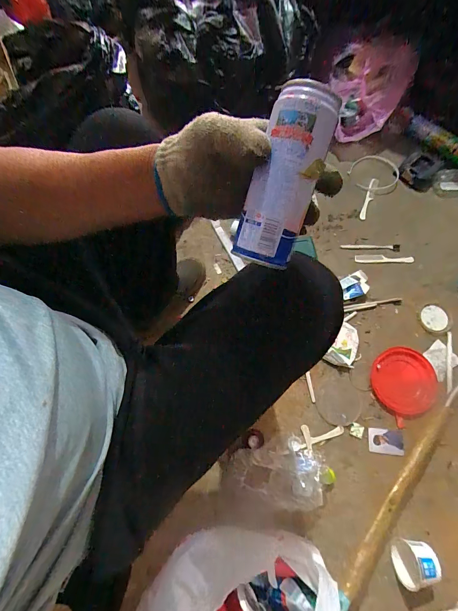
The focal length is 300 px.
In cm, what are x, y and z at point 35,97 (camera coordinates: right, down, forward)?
(-32.0, -34.2, 49.4)

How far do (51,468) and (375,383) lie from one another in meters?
0.704

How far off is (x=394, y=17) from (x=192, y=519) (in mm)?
1143

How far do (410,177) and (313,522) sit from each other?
926 millimetres

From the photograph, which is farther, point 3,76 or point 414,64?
point 414,64

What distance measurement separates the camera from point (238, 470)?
65.8cm

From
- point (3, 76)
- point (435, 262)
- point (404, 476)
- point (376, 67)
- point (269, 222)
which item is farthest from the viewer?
point (435, 262)

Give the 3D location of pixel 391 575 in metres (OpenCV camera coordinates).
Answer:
(0.344, 0.569, 0.633)

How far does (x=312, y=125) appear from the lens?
226mm

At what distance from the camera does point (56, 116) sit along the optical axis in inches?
19.90

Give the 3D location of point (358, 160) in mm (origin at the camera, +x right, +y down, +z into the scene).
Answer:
(371, -416, 859)

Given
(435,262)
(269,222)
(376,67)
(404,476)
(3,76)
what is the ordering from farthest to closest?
1. (435,262)
2. (376,67)
3. (404,476)
4. (3,76)
5. (269,222)

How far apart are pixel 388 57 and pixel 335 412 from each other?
32.93 inches

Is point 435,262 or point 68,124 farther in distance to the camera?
point 435,262

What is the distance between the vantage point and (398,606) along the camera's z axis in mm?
605

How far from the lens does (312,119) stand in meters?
0.224

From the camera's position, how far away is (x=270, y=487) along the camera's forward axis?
659 millimetres

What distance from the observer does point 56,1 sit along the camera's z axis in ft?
1.340

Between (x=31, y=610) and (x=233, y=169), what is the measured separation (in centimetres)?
39.3

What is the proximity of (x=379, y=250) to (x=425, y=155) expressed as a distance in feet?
0.962

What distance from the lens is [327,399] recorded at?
2.424 ft

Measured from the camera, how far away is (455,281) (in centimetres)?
80.2

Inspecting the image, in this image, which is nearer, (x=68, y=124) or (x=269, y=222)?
(x=269, y=222)
